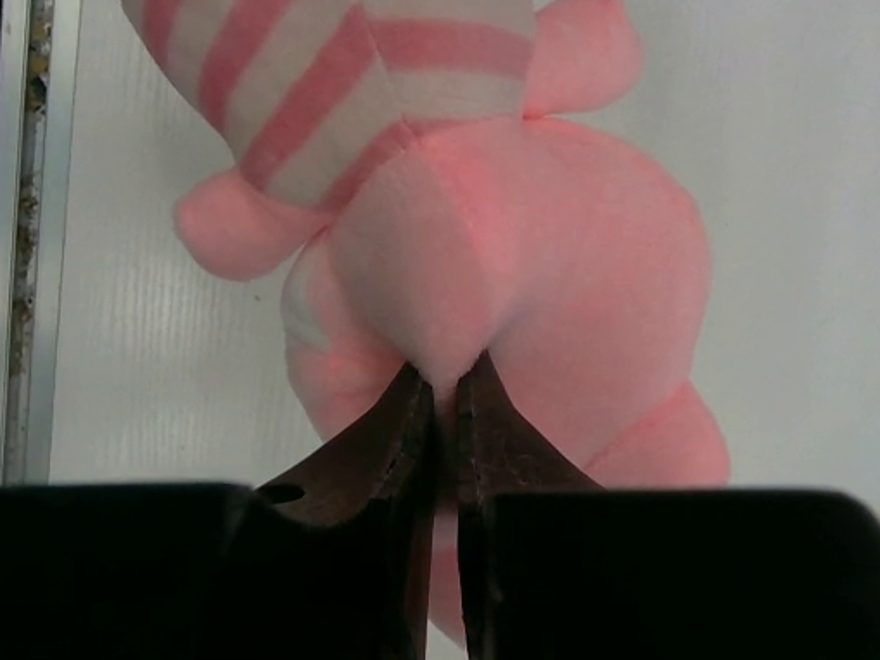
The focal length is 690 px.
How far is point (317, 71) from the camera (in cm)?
12.8
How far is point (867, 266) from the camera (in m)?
0.340
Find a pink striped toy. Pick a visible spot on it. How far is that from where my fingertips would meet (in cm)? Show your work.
Where the fingertips would meet: pixel (451, 364), depth: about 14.9 cm
Pink striped toy: pixel (336, 4), depth: about 12.3 cm
Forward = object depth - fingertip depth = 12.3 - 14.9 = -2.6 cm
Right of the fingertips: about -2.0 cm
Down from the fingertips: about -6.8 cm
Total distance = sqrt(forward^2 + right^2 + down^2) = sqrt((-2.6)^2 + (-2.0)^2 + (-6.8)^2) = 7.5 cm
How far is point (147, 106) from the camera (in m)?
0.275
